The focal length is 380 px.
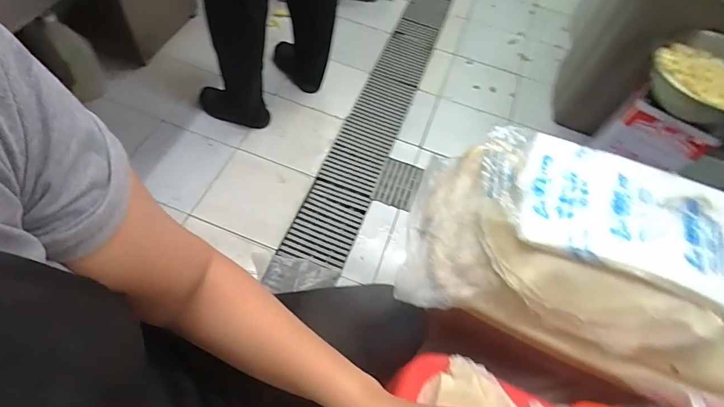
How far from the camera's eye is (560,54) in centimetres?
184.3

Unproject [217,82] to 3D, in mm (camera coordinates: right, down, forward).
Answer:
(-550, -460, 1415)

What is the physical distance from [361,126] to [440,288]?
1081 millimetres

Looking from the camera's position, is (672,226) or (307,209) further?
(307,209)

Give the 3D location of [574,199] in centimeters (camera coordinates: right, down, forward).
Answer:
(27.5, -0.4, 51.5)

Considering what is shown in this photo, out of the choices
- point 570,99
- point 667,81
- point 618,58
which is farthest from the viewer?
point 570,99

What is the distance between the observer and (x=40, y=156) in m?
0.19

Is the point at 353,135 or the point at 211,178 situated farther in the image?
the point at 353,135

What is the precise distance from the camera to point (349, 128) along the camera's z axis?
4.918 feet

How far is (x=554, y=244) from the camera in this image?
48.0 cm

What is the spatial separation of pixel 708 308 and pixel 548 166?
244 millimetres

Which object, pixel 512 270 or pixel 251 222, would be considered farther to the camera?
pixel 251 222

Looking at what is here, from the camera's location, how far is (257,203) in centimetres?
125.6

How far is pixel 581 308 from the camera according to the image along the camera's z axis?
0.49m

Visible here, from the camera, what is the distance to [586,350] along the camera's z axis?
50.4cm

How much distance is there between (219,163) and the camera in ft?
4.39

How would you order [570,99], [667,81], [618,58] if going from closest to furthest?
[667,81] → [618,58] → [570,99]

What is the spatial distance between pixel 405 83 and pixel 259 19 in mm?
724

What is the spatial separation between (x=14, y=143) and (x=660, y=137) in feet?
4.85

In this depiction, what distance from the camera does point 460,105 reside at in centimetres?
162.8

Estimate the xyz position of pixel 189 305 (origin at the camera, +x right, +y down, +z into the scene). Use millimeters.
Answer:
(-157, 93, 327)

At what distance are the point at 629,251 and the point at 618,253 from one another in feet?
0.05

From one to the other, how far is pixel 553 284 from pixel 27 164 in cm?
52.7
